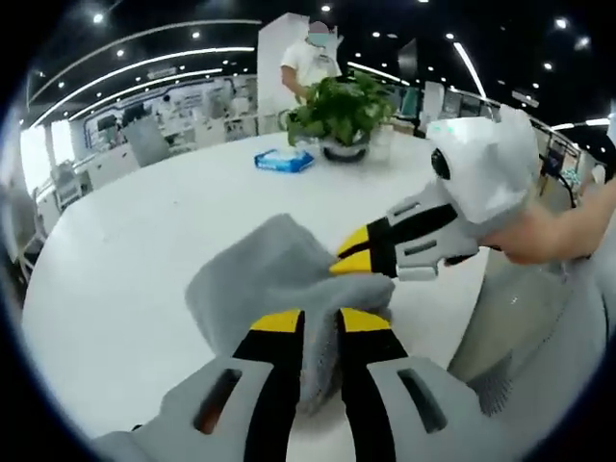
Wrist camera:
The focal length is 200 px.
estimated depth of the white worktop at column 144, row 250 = 28.8 centimetres.
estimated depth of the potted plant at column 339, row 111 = 54.9 centimetres.
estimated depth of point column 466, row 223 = 12.1 centimetres.
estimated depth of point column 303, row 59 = 112.7 centimetres.
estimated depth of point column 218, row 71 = 371.1 centimetres.
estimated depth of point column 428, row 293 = 24.3 centimetres.
